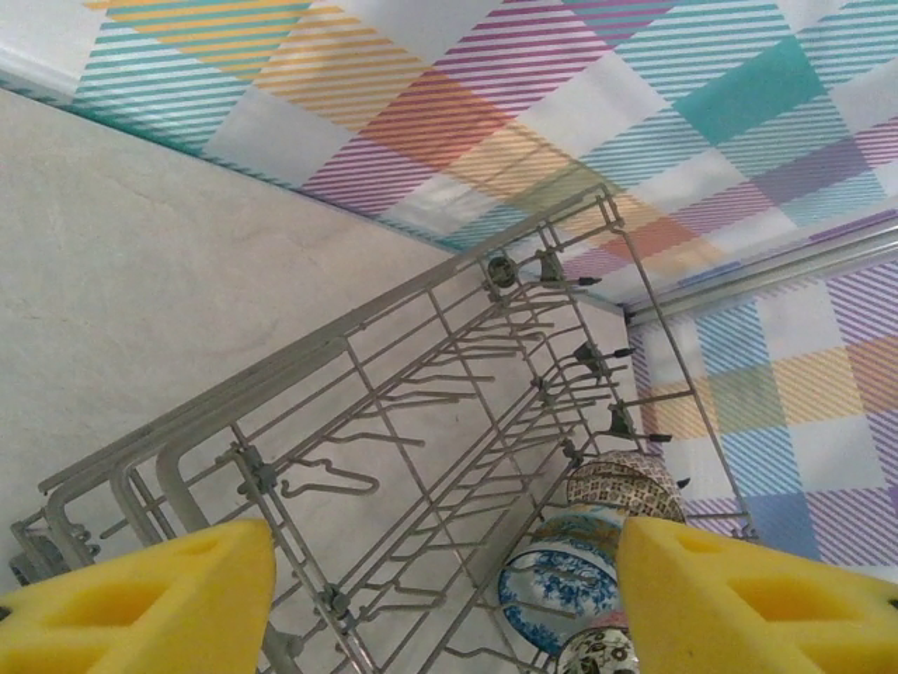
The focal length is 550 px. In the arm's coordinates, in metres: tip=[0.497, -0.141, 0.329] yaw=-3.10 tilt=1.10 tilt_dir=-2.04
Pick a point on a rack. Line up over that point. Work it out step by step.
Rack: pixel (409, 316)
Where the gripper would land: (46, 581)
Offset right in the picture ≈ 0.235 m
Offset up in the picture ≈ 0.234 m
Picture right, in the arm's axes = (cos(yaw), sin(yaw)) = (cos(-3.10), sin(-3.10)) = (-0.999, -0.042)
Picture up, in the arm's axes = (-sin(yaw), cos(yaw)) = (0.042, -0.999)
Move = offset right × picture right + offset up × picture up = 0.235 × (-0.999, -0.042) + 0.234 × (0.042, -0.999) = (-0.225, -0.244) m
Target = tip + move = (0.497, -0.141) + (-0.225, -0.244) = (0.272, -0.385) m
Length of the move = √((-0.225)² + (-0.244)²) = 0.332 m
Lined up before moving (within 0.02 m)? 0.332 ≥ 0.02, so no
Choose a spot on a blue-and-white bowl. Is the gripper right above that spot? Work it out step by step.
Blue-and-white bowl: pixel (561, 582)
Where the gripper would land: (46, 581)
Offset right in the picture ≈ 0.357 m
Offset up in the picture ≈ 0.001 m
Picture right, in the arm's axes = (cos(yaw), sin(yaw)) = (cos(-3.10), sin(-3.10)) = (-0.999, -0.042)
Picture up, in the arm's axes = (-sin(yaw), cos(yaw)) = (0.042, -0.999)
Move = offset right × picture right + offset up × picture up = 0.357 × (-0.999, -0.042) + 0.001 × (0.042, -0.999) = (-0.357, -0.016) m
Target = tip + move = (0.497, -0.141) + (-0.357, -0.016) = (0.140, -0.157) m
Length of the move = √((-0.357)² + (-0.016)²) = 0.357 m
Lined up (within 0.02 m)? 0.357 ≥ 0.02, so no
